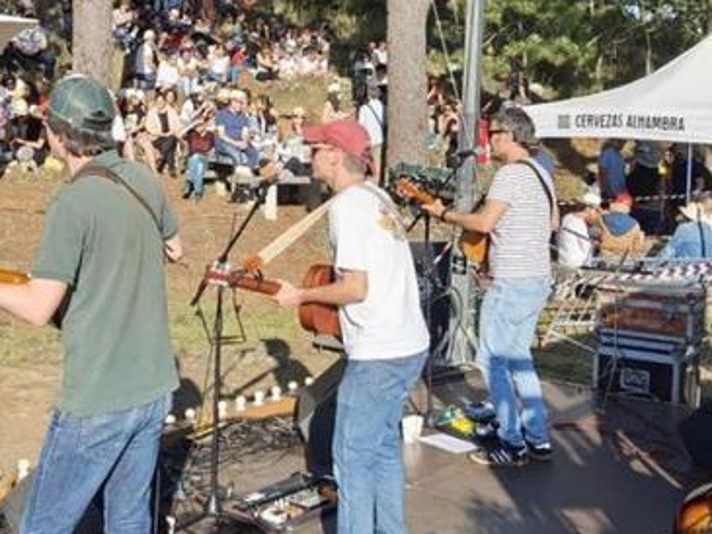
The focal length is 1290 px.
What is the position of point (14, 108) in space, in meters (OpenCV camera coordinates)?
(-4.09, -1.90, 14.93)

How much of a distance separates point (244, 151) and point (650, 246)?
15.5 ft

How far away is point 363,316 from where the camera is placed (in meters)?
4.15

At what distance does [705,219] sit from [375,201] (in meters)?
9.37

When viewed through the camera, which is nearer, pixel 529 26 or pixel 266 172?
pixel 266 172

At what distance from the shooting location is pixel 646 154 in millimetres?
18114

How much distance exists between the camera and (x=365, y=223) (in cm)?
410

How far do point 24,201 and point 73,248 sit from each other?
1042 cm

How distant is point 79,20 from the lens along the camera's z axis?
12885 mm

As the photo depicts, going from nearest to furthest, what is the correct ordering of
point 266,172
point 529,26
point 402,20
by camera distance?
point 402,20 < point 266,172 < point 529,26

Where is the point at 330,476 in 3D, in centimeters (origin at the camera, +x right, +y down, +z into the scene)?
(-12, 87, 551)

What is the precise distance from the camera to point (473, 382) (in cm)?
758

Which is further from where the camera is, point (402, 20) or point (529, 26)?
point (529, 26)

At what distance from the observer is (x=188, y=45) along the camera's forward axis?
22481 mm

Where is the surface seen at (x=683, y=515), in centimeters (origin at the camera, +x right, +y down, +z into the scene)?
(118, 90, 500)

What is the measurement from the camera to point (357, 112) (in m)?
16.3

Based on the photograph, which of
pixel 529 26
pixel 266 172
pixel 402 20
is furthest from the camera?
pixel 529 26

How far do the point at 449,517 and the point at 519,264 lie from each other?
1.15 m

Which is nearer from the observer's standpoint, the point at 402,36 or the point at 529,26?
the point at 402,36

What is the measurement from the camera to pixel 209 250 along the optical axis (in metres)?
12.7

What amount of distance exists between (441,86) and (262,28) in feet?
26.6

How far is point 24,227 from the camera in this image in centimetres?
1235

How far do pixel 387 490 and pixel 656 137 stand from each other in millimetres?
9971
